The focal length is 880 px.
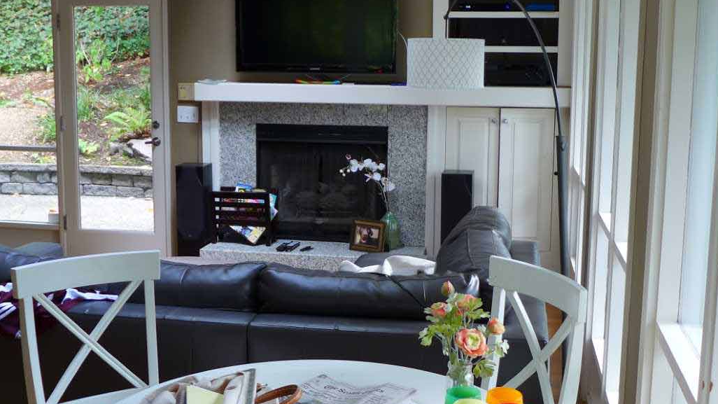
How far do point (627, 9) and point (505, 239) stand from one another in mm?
1036

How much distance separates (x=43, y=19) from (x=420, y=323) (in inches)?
185

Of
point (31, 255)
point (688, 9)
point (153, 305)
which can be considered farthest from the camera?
point (31, 255)

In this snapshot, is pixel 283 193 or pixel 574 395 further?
pixel 283 193

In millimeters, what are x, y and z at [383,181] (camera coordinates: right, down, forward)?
(167, -141, 6091)

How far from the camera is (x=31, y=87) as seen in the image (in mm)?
6499

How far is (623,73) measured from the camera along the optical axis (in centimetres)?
351

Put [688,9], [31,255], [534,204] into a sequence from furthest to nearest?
[534,204], [31,255], [688,9]

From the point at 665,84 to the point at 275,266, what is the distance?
1.42 m

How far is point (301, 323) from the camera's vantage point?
2814 mm

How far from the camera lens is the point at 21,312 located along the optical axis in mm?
2426

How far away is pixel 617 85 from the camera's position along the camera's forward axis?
3548 mm

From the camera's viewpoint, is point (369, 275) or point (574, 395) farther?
point (369, 275)

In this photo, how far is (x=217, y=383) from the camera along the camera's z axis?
176cm

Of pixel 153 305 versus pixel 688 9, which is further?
pixel 153 305

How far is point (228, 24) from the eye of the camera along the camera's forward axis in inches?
241

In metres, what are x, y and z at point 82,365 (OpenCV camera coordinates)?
(-0.92, 0.54, 2.98)

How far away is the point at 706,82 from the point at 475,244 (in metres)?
1.37

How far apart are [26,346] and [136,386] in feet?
1.07

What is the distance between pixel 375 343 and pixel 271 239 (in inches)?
133

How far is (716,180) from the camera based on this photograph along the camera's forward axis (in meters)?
1.63

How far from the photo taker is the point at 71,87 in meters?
6.37

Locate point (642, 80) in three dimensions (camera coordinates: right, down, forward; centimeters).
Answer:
(80, -34, 247)
